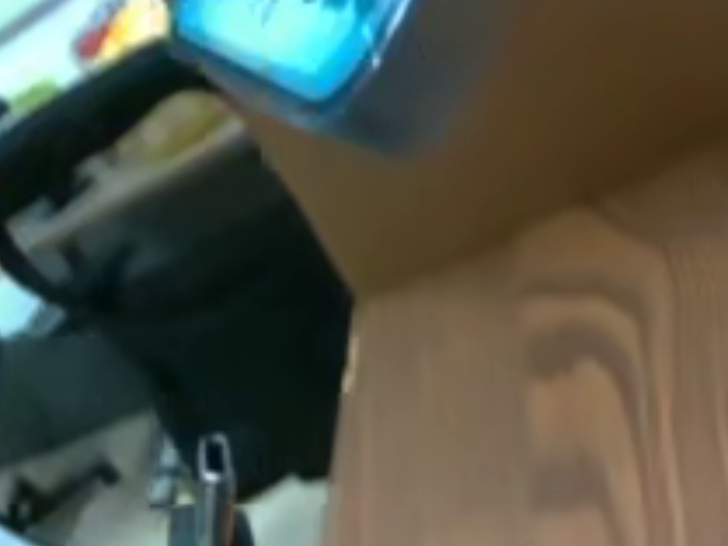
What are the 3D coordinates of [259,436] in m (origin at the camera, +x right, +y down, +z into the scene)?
(-0.146, 0.225, 1.538)

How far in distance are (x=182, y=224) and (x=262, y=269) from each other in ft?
1.22

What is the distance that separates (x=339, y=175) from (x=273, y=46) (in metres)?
0.83

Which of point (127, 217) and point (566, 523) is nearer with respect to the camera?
point (566, 523)

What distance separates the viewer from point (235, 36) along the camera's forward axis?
102 millimetres

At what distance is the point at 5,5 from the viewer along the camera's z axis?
2.71 meters

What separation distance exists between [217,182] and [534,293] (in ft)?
3.53

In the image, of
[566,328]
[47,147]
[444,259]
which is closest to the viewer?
[566,328]

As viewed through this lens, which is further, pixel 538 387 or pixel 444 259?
pixel 444 259

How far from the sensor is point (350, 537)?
0.70 meters

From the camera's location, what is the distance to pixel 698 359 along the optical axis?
0.67 metres

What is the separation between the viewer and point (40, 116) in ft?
4.19

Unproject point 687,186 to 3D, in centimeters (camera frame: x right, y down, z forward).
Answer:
(22.1, -5.9, 83.5)

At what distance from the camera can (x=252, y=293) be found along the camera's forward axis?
1416mm

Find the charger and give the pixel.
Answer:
(207, 499)

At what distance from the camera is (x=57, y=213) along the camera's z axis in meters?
2.31

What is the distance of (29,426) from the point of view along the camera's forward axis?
281.0cm

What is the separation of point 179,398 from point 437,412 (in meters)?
0.85
